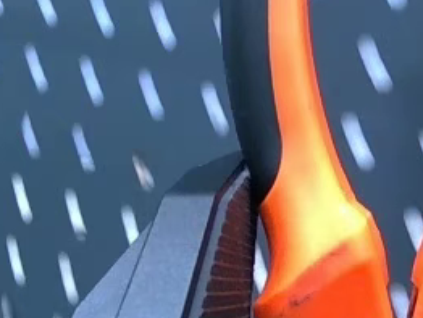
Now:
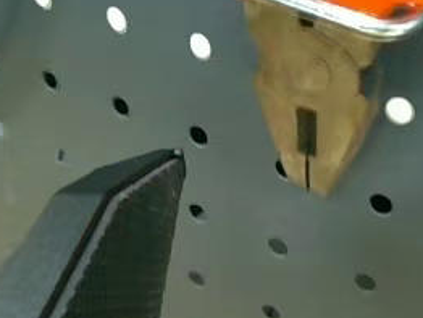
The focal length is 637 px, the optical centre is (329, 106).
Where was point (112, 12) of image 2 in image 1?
out of view
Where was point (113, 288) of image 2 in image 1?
on the gripper
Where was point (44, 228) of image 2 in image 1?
on the gripper
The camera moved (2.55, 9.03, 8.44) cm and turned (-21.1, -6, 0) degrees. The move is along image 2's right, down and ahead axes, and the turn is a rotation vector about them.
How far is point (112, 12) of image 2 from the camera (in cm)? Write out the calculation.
Match in image 1: out of view, so can't triangulate
Depth ≈ 14.5 cm
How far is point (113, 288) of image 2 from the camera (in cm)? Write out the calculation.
Match in image 1: it moves with the camera, so can't triangulate
Depth ≈ 7.1 cm
